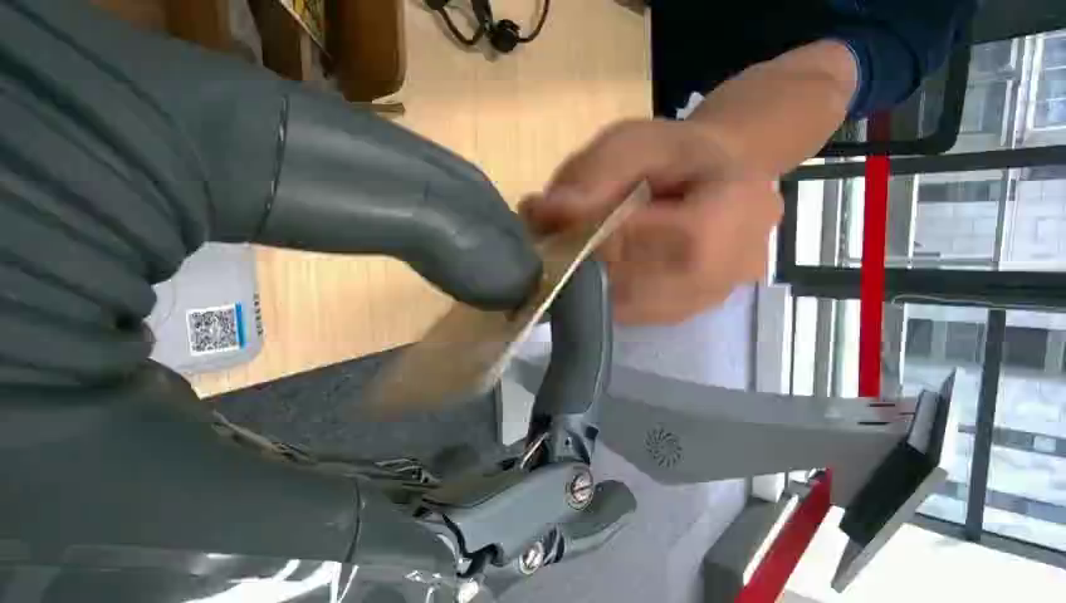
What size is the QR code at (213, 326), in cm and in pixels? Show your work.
Actual size ≈ 2.2 cm
Opposite edges: (211, 308), (218, 352)
Apparent size = √((218 − 211)² + (352 − 308)²) = 45 px
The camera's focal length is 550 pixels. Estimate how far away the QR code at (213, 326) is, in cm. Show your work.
Distance = focal length × actual size / apparent size = 550 × 2.2 / 45 = 26.9 cm
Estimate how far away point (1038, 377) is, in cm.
278.8
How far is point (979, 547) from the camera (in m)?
2.907
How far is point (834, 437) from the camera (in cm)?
102.9
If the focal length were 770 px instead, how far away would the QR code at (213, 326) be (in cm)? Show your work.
Distance = focal length × actual size / apparent size = 770 × 2.2 / 45 = 37.6 cm
